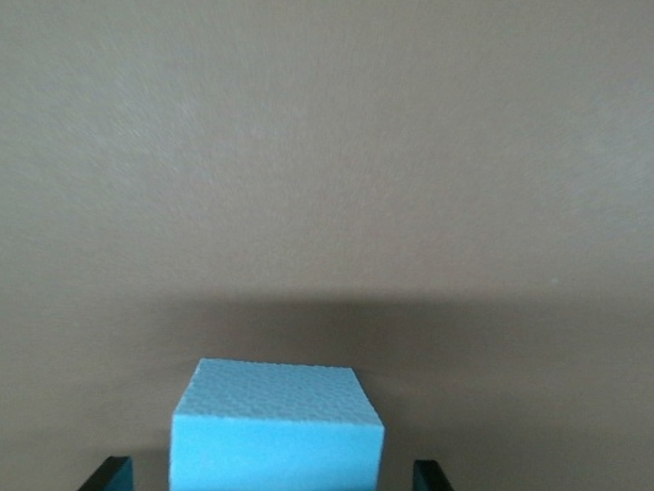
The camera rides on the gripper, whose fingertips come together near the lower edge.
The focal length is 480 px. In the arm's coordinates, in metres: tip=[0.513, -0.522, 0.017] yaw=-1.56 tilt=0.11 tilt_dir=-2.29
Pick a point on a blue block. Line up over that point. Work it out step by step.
Blue block: pixel (273, 474)
Spot straight below the gripper: (274, 468)
Error right in the image ≈ 0.000 m
Error up in the image ≈ 0.016 m
Image right, in the arm's axes = (cos(yaw), sin(yaw)) = (cos(-1.56), sin(-1.56)) = (0.011, -1.000)
Image up, in the arm's axes = (-sin(yaw), cos(yaw)) = (1.000, 0.011)
Move = error right × image right + error up × image up = 0.000 × (0.011, -1.000) + 0.016 × (1.000, 0.011) = (0.016, 0.000) m
New position = tip + move = (0.513, -0.522) + (0.016, 0.000) = (0.529, -0.522) m
Length of the move = √(0.016² + 0.000²) = 0.016 m
Lined up before the move (within 0.02 m)? 0.016 < 0.02, so yes
